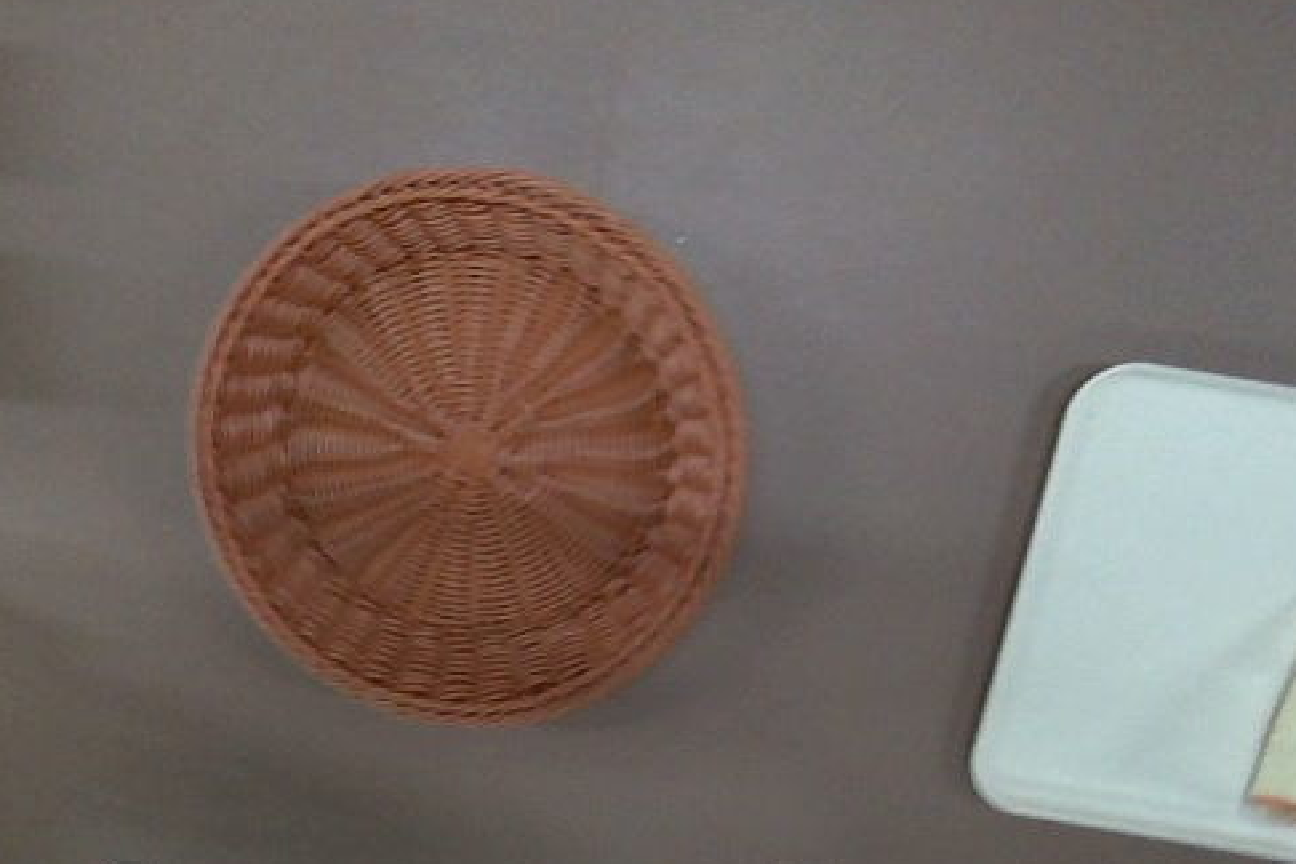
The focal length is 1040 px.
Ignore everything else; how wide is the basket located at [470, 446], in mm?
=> I'd put it at 291 mm.
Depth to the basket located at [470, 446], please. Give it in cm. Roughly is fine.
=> The basket located at [470, 446] sits about 58 cm away.
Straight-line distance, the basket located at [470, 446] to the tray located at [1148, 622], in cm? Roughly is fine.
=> I get 40 cm.
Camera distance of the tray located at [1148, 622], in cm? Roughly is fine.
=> Looks like 59 cm.
